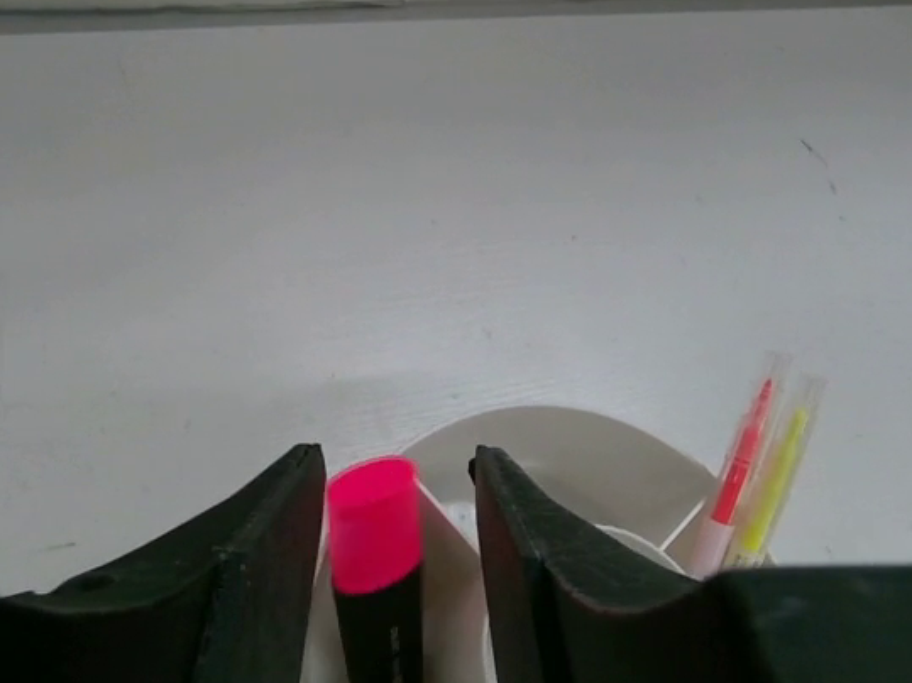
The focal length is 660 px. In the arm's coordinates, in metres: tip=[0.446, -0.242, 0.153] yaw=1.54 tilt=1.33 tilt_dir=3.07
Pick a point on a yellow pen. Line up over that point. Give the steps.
Yellow pen: at (785, 452)
Going straight down, the gripper lands at: (386, 489)
Gap right in the picture: about 0.117 m
Gap up in the picture: about 0.015 m
Picture right, in the arm's axes = (cos(yaw), sin(yaw)) = (cos(1.54), sin(1.54)) = (0.031, 1.000)
Picture up, in the arm's axes = (-sin(yaw), cos(yaw)) = (-1.000, 0.031)
Move = gap right * picture right + gap up * picture up = 0.117 * (0.031, 1.000) + 0.015 * (-1.000, 0.031) = (-0.011, 0.117) m
Target = tip + move = (0.446, -0.242) + (-0.011, 0.117) = (0.435, -0.125) m
Distance to move = sqrt((-0.011)^2 + 0.117^2) = 0.118 m
Lined up before moving (within 0.02 m)? 0.118 >= 0.02, so no
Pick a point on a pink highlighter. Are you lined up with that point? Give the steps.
Pink highlighter: at (373, 499)
Going straight down, the gripper lands at: (386, 489)
Gap right in the picture: about -0.003 m
Gap up in the picture: about -0.003 m
Picture right, in the arm's axes = (cos(yaw), sin(yaw)) = (cos(1.54), sin(1.54)) = (0.031, 1.000)
Picture up, in the arm's axes = (-sin(yaw), cos(yaw)) = (-1.000, 0.031)
Move = gap right * picture right + gap up * picture up = -0.003 * (0.031, 1.000) + (-0.003) * (-1.000, 0.031) = (0.003, -0.003) m
Target = tip + move = (0.446, -0.242) + (0.003, -0.003) = (0.449, -0.245) m
Distance to move = sqrt(0.003^2 + (-0.003)^2) = 0.004 m
Lined up (within 0.02 m)? 0.004 < 0.02, so yes
